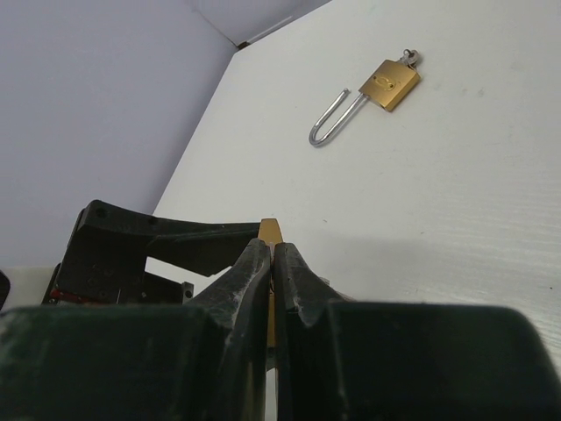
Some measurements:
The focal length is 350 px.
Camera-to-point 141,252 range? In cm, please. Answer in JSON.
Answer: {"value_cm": 23.2}
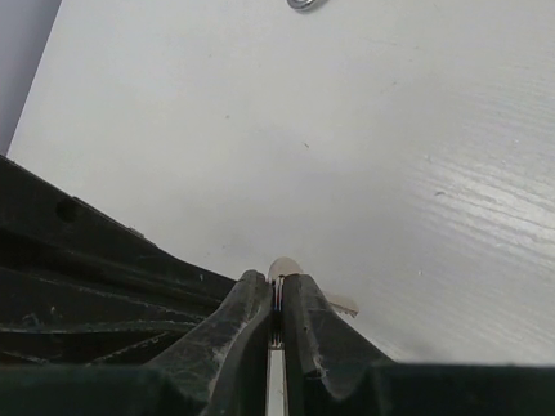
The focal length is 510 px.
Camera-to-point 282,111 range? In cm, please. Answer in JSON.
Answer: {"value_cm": 38.2}
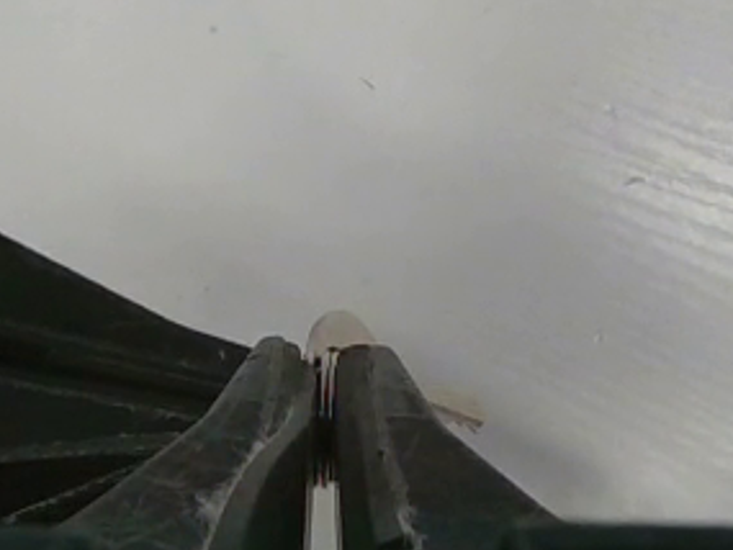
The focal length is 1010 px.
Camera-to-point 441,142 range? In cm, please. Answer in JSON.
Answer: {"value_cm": 33.5}
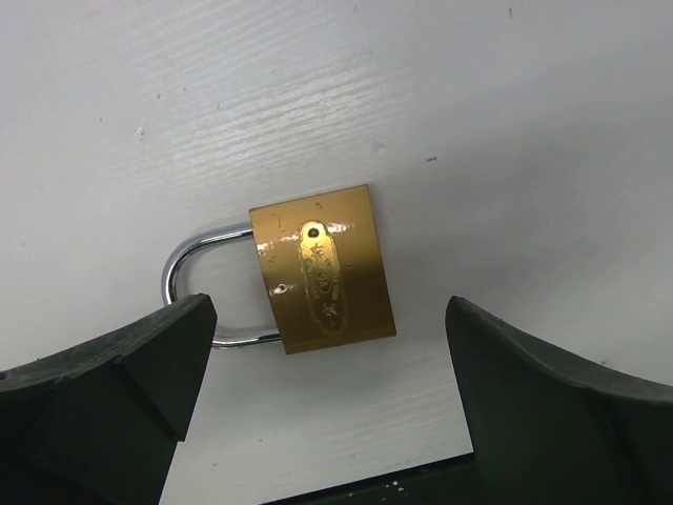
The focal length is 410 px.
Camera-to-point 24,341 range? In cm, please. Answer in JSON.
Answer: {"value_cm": 20.6}
